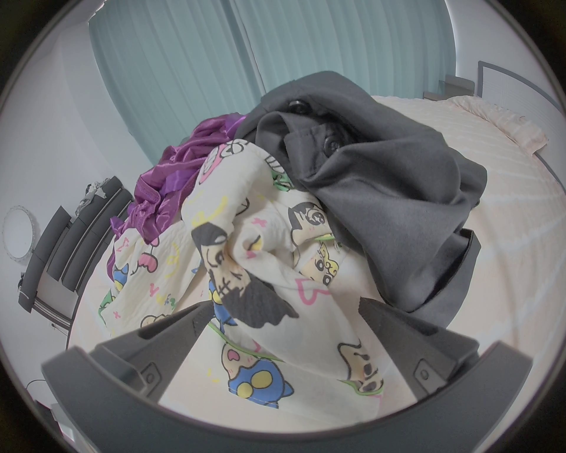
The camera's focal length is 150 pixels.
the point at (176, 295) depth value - 11.7 centimeters
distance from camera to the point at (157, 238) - 11.4 centimeters
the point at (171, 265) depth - 11.6 centimeters
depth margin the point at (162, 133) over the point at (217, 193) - 113.2 centimeters
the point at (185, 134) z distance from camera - 123.1 centimeters
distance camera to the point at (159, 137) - 122.4 centimeters
